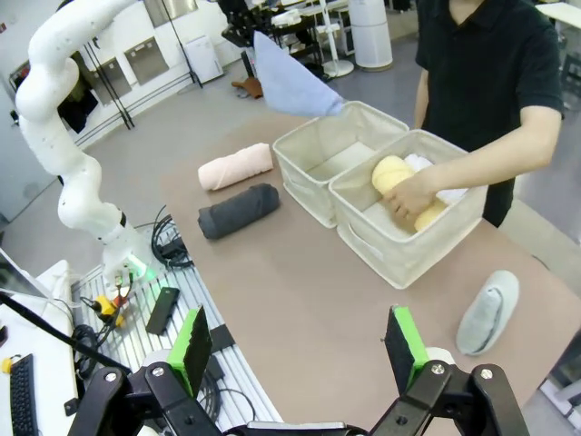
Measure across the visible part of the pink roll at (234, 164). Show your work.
Actual size ≈ 7.8 cm
Edge pixels: (230, 154), (240, 180)
Size in the image = √((240 − 230)² + (180 − 154)²) = 28 px
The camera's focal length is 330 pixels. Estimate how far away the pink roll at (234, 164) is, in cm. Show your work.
Depth = focal length × actual size ÷ size in the image = 330 × 7.8 ÷ 28 = 91.9 cm
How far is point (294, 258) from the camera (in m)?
0.73
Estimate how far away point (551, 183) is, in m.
1.69
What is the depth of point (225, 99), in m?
3.43
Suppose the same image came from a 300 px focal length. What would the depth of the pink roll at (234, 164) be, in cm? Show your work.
Depth = focal length × actual size ÷ size in the image = 300 × 7.8 ÷ 28 = 83.6 cm
